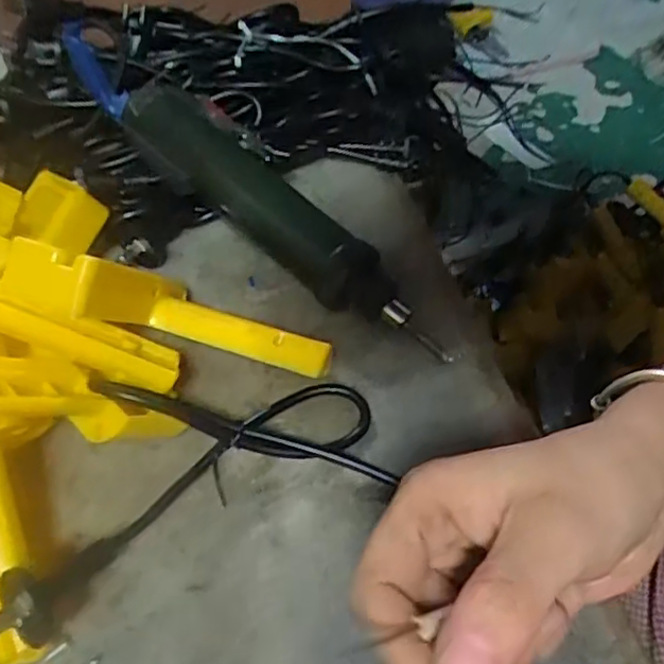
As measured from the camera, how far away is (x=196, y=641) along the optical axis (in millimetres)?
298

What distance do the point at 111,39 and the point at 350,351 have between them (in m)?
0.282

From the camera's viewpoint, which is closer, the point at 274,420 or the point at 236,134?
the point at 274,420

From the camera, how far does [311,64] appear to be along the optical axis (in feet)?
1.613

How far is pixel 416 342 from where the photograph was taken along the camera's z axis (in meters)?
0.375

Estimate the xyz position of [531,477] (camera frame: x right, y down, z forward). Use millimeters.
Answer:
(63, 46, 211)

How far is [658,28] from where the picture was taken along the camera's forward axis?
6.783 ft

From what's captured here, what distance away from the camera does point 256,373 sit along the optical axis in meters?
0.371

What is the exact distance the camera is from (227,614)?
0.304 m

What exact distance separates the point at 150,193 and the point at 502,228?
1.110m

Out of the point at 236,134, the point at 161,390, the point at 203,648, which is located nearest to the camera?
the point at 203,648

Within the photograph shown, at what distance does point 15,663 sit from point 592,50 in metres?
2.215

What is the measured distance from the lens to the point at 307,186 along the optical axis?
18.78 inches

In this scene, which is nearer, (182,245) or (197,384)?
(197,384)

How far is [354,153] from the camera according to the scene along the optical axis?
0.470m

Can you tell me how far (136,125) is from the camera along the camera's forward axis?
40.1cm

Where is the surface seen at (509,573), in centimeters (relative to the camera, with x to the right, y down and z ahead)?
(4.9, 6.6, 18.4)

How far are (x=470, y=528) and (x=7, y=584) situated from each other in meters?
0.189

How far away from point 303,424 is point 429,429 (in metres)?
0.066

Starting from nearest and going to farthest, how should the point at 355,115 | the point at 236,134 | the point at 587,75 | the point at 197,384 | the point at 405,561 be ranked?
the point at 405,561
the point at 197,384
the point at 236,134
the point at 355,115
the point at 587,75

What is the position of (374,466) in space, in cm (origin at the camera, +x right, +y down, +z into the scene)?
(2.1, 6.7, 33.7)

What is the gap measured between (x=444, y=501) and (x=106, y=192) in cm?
32.4

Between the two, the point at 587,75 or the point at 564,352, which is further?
the point at 587,75
